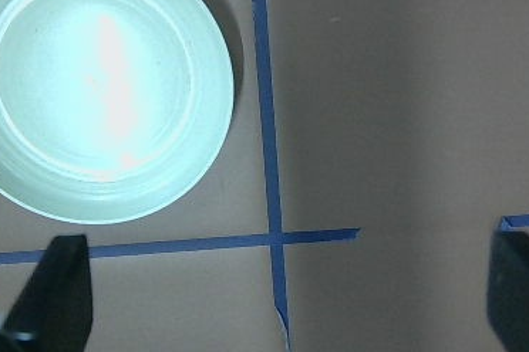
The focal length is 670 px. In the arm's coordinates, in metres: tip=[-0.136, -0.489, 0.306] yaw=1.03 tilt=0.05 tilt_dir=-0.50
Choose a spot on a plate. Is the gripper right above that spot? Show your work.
Plate: pixel (84, 70)
Spot straight below the gripper: (265, 31)
Error right in the image ≈ -0.125 m
Error up in the image ≈ -0.023 m
Image right, in the arm's axes = (cos(yaw), sin(yaw)) = (cos(1.03), sin(1.03)) = (0.515, 0.857)
Image up, in the arm's axes = (-sin(yaw), cos(yaw)) = (-0.857, 0.515)
Move = error right · image right + error up · image up = -0.125 · (0.515, 0.857) + (-0.023) · (-0.857, 0.515) = (-0.045, -0.119) m
Target = tip + move = (-0.136, -0.489) + (-0.045, -0.119) = (-0.181, -0.608) m
Distance to move = √((-0.045)² + (-0.119)²) = 0.127 m
Lined up (within 0.02 m)? 0.127 ≥ 0.02, so no
